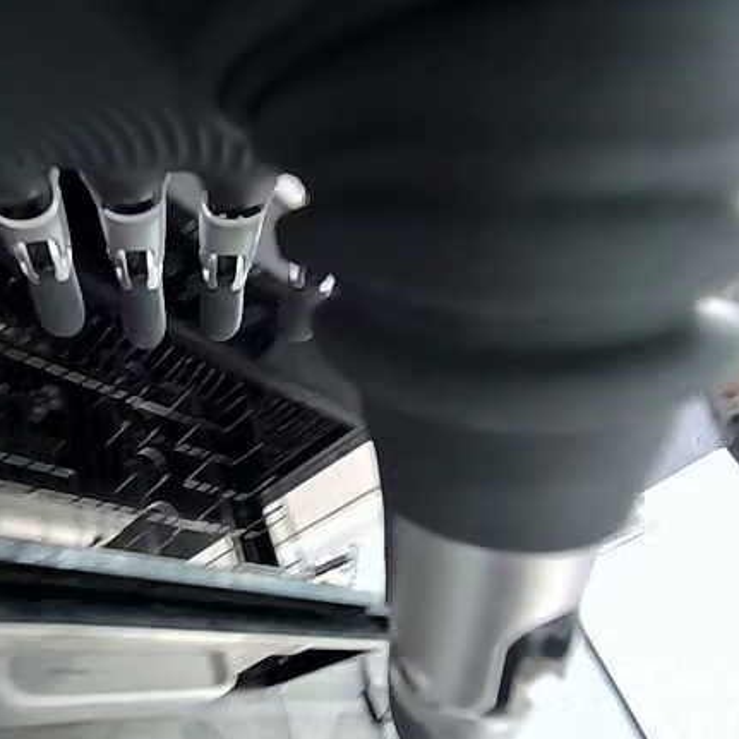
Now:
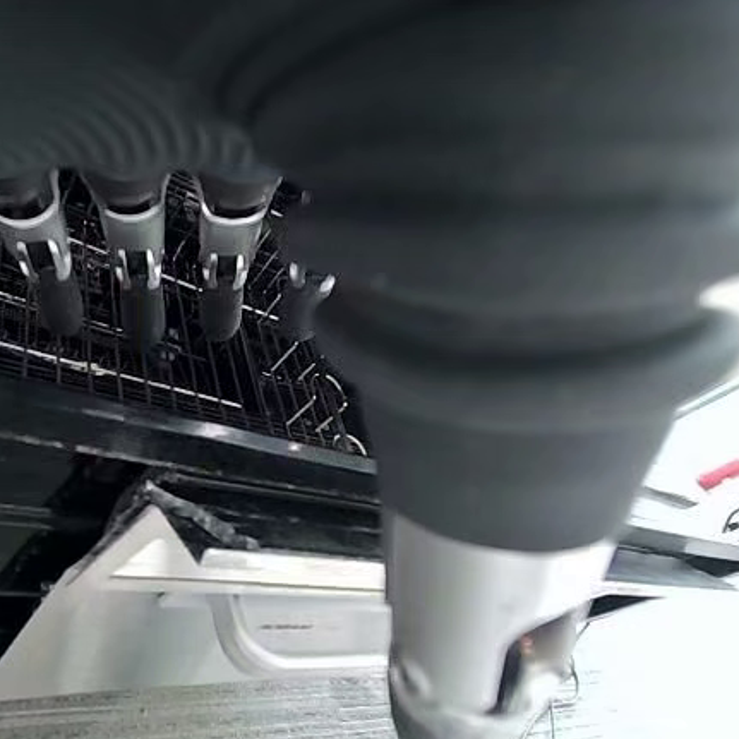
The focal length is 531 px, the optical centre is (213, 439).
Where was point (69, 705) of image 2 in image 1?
out of view
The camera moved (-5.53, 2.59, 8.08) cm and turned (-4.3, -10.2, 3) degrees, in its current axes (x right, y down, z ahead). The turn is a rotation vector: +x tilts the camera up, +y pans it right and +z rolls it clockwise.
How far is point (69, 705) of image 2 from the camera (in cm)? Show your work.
In image 1: out of view, so can't triangulate
Estimated depth ~ 66.1 cm
